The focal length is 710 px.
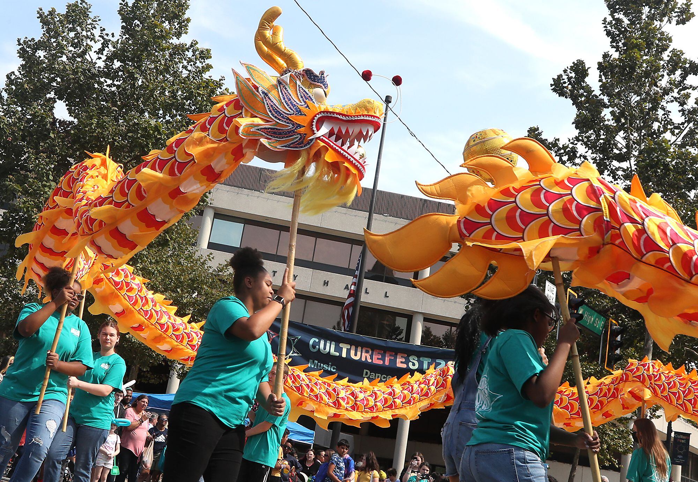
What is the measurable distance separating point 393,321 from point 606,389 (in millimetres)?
16829

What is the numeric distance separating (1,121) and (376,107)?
1162 centimetres

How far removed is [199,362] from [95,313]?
16.7 ft

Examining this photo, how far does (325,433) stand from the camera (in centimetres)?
2492

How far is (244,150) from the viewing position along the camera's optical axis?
205 inches

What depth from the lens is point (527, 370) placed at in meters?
2.78

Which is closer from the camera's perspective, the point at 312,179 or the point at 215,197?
the point at 312,179

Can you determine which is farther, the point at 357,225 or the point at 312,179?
the point at 357,225

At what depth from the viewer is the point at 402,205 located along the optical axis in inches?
1060

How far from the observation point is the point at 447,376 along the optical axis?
32.1 feet

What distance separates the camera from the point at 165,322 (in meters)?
8.32

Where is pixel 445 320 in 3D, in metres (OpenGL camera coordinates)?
(3.58, -2.92, -26.33)

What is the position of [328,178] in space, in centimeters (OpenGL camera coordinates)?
(-14, 44, -499)

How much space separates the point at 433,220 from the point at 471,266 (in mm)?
341

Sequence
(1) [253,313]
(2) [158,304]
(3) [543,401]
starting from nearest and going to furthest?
(3) [543,401], (1) [253,313], (2) [158,304]

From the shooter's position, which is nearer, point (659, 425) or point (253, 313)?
point (253, 313)

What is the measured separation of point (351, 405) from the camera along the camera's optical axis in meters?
9.08

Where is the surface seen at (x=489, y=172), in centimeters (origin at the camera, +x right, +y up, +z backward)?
(82, 40, -415)

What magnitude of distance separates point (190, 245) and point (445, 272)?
602 inches

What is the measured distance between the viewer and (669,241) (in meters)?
3.76

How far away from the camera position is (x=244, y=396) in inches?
129

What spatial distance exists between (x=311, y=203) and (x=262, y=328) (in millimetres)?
1828

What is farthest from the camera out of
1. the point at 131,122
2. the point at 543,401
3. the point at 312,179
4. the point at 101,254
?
the point at 131,122
